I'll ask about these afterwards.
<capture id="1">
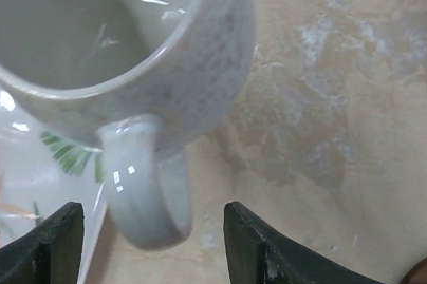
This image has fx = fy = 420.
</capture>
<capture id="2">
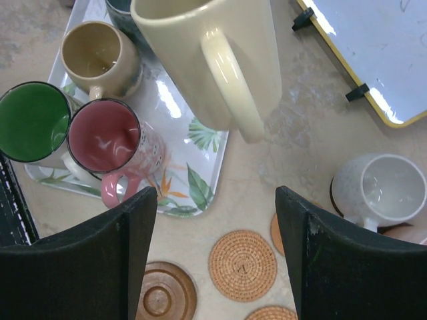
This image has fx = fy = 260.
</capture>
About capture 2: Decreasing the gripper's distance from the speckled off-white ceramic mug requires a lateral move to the right.
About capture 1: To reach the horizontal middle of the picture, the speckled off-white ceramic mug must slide right.
